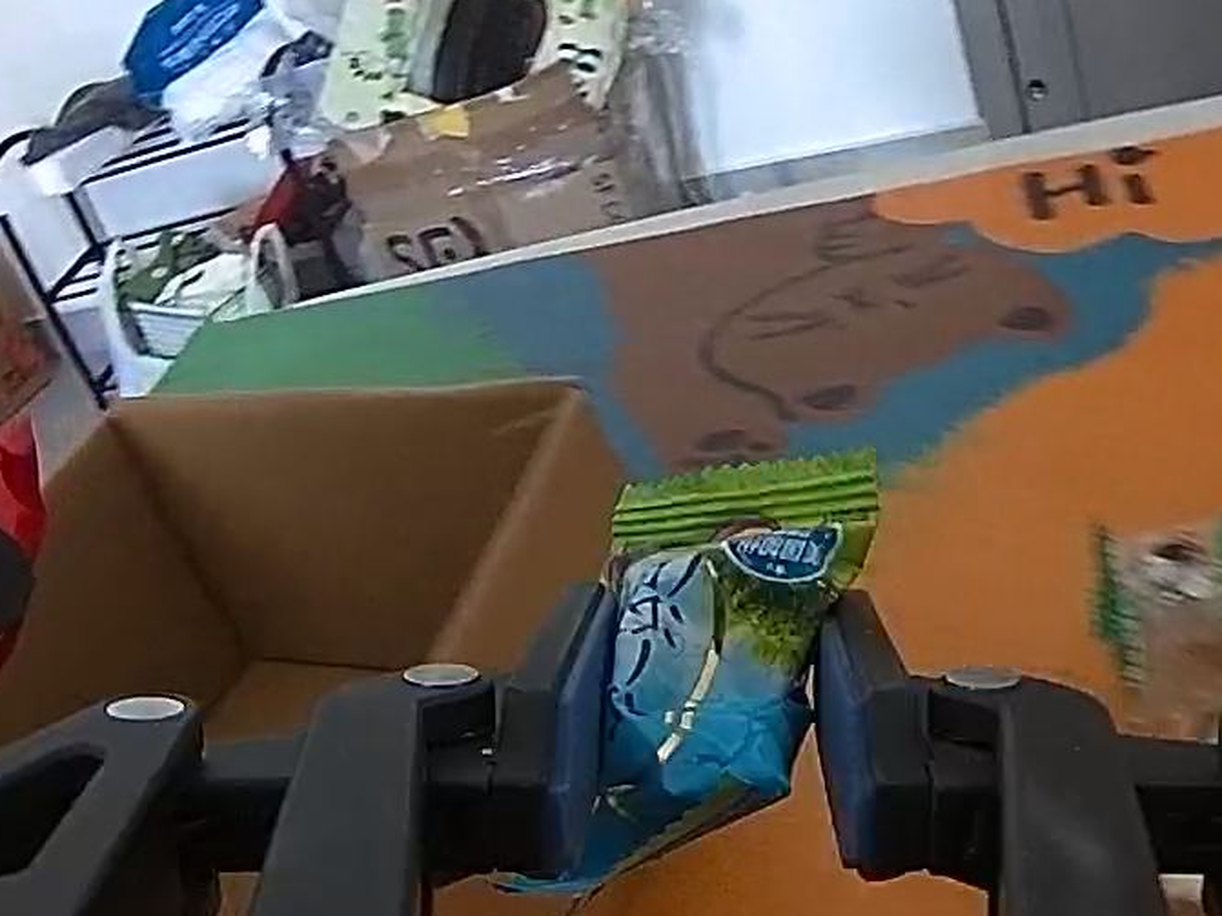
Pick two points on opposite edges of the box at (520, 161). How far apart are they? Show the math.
Real span ≈ 43.8 cm
Edges: (352, 202), (655, 130)
Span in pixels = sqrt((655 - 352)^2 + (202 - 130)^2) = 311 px
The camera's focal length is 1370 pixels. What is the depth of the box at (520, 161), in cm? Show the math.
Distance from the camera = focal length * real span / span in pixels = 1370 * 43.8 / 311 = 192.9 cm
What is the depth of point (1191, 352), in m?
0.416
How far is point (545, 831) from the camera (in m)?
0.096
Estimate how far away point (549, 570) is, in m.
0.275
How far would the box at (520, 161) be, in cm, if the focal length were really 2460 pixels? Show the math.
Distance from the camera = focal length * real span / span in pixels = 2460 * 43.8 / 311 = 346.5 cm
